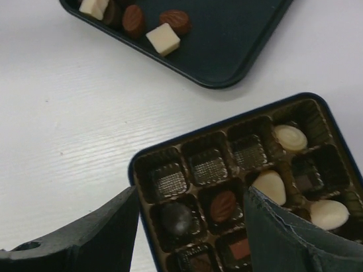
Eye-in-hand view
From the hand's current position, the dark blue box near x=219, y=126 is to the right.
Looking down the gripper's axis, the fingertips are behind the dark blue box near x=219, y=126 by 10 cm.
